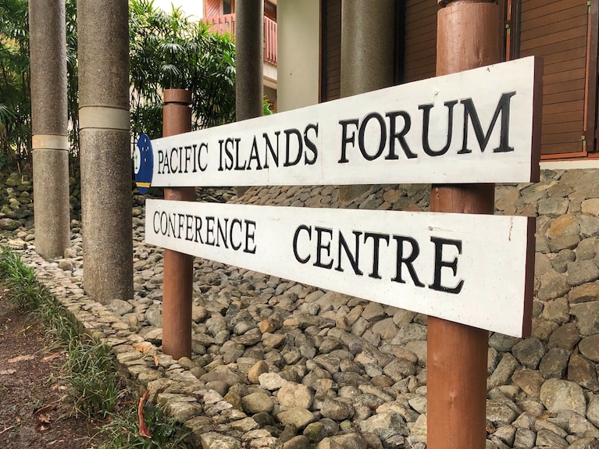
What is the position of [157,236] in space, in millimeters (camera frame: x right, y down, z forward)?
(-825, 73, 2780)

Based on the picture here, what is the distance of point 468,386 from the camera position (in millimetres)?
1232

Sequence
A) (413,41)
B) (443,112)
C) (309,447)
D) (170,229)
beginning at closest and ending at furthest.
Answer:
(443,112) < (309,447) < (170,229) < (413,41)

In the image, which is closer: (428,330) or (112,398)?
(428,330)

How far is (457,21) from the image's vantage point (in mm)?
1189

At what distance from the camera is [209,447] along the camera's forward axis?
1721mm

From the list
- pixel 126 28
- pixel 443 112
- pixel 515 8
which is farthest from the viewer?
pixel 515 8

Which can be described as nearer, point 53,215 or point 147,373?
point 147,373

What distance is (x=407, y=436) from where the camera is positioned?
2.13 metres

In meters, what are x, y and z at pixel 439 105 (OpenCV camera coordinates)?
(0.35, -0.29, 1.20)

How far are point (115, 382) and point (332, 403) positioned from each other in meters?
1.13

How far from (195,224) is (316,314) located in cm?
169

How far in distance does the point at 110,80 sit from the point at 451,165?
133 inches

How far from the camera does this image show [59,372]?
2.73 meters

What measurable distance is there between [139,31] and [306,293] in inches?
324

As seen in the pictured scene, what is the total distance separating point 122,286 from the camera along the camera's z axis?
13.0ft

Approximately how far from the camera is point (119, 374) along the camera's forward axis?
254 centimetres

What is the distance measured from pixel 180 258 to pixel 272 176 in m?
1.10

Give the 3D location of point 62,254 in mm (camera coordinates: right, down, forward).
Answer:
(-2876, 360, 5783)

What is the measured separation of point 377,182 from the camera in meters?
1.36

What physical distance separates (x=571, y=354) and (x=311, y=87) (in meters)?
6.20

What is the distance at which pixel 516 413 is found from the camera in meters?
2.25

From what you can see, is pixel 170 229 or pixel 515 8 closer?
pixel 170 229
